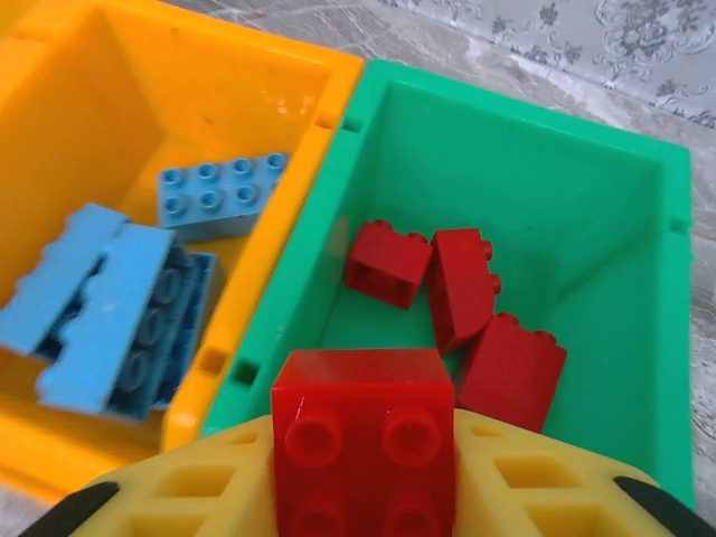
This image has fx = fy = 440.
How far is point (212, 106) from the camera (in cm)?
20.3
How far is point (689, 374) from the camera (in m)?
0.12
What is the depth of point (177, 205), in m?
0.20
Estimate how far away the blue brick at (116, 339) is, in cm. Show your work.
Actual size ≈ 6.3 cm
Opposite edges: (88, 412), (159, 228)
Size in the image = √((159 − 88)² + (412 − 228)²) = 197 px
Depth = focal length × actual size ÷ size in the image = 440 × 6.3 ÷ 197 = 14.1 cm
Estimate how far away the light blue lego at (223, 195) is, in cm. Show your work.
Actual size ≈ 3.5 cm
Opposite edges: (219, 163), (230, 236)
Size in the image = √((230 − 219)² + (236 − 163)²) = 74 px
Depth = focal length × actual size ÷ size in the image = 440 × 3.5 ÷ 74 = 20.8 cm
